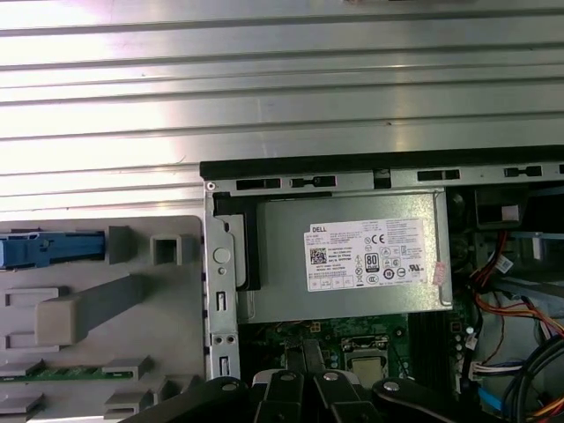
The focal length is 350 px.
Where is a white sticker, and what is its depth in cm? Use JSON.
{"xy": [365, 253], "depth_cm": 22.1}
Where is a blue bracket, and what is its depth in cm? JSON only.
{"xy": [24, 250], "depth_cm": 22.3}
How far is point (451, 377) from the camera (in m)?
0.356
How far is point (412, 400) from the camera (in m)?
0.101
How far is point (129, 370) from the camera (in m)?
0.340
